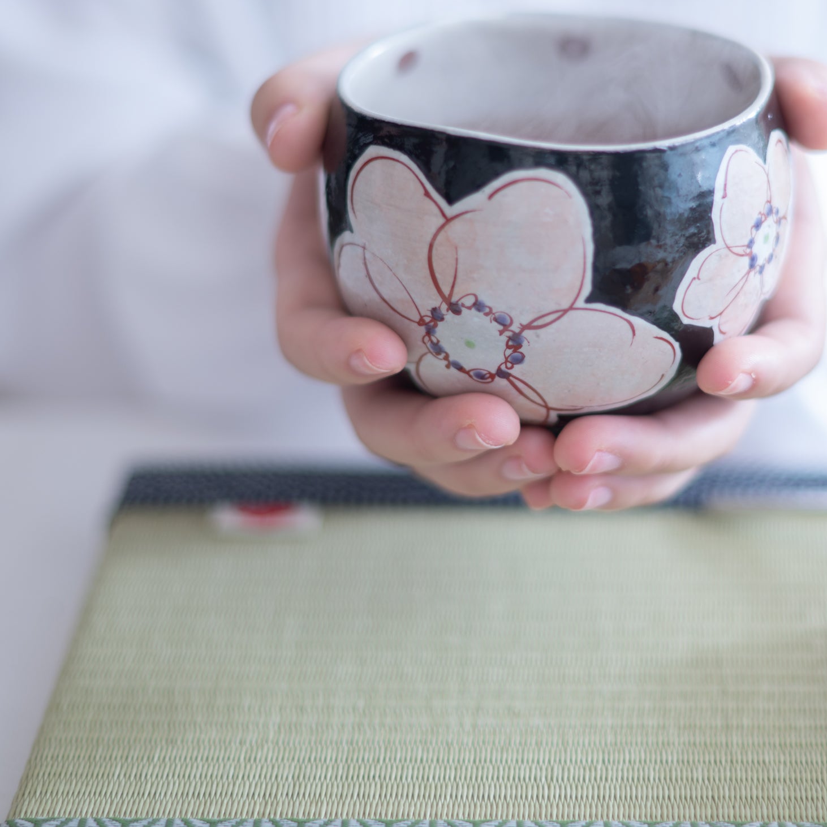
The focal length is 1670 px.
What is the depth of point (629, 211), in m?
0.415
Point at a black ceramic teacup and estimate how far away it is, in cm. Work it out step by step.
Location: (556, 205)
Edge pixels: (326, 192), (787, 215)
Span in pixels = √((787 − 326)² + (215 − 192)²) = 462 px
Real span ≈ 12.0 cm
Depth = focal length × real span / span in pixels = 1670 × 12.0 / 462 = 43.4 cm
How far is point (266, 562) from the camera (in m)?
0.540
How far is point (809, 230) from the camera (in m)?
0.536
